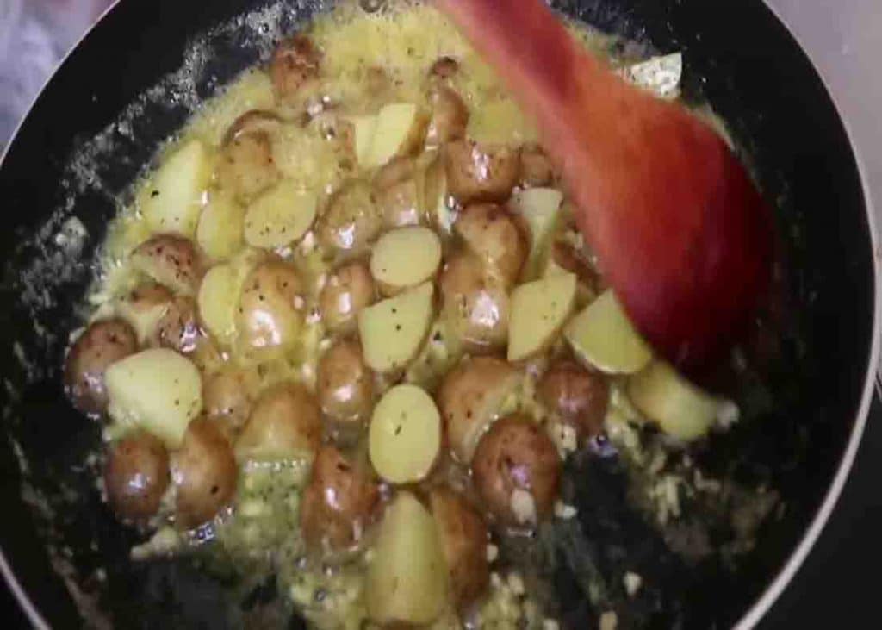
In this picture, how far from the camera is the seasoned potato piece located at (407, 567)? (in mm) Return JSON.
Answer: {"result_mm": 498}
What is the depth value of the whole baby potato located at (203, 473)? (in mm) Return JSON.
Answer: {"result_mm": 527}
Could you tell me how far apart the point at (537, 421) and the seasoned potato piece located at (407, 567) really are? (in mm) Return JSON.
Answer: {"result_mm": 67}
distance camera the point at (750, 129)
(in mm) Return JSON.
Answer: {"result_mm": 574}
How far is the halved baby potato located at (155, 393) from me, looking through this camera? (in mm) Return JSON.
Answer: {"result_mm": 545}
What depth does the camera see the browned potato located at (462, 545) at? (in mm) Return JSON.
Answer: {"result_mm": 503}
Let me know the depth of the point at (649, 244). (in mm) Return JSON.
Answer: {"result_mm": 541}
